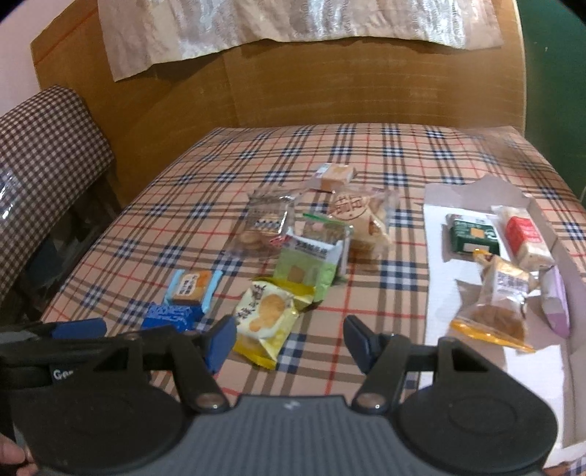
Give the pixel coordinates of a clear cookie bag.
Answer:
(502, 300)

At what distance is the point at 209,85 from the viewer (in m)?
0.724

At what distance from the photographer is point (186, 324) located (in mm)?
254

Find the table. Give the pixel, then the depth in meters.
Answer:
(369,299), 0.253 meters

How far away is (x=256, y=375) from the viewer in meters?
0.218

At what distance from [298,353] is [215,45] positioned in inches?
33.60

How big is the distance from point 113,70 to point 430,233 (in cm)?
108.1

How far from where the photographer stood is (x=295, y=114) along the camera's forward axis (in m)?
0.771

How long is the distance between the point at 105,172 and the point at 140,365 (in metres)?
1.260

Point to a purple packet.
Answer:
[557, 300]

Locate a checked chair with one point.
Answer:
(44, 139)

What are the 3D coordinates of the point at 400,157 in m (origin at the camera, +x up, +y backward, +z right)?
(0.178, -0.440, 0.193)

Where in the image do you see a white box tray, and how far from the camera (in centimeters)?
[440,289], 24.1 centimeters

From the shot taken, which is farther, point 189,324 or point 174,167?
point 174,167

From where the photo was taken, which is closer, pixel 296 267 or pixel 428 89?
pixel 296 267

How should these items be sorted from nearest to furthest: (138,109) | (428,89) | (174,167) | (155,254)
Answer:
(155,254), (174,167), (428,89), (138,109)

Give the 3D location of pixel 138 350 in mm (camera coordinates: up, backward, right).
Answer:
(-30, -74, -49)

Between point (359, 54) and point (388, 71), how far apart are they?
0.101 m

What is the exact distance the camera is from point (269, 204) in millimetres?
327

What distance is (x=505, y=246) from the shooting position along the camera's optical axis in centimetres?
25.7

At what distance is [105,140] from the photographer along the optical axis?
2.745 feet

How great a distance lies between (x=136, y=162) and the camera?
929 mm

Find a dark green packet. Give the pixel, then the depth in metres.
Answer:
(473,234), 0.248 metres
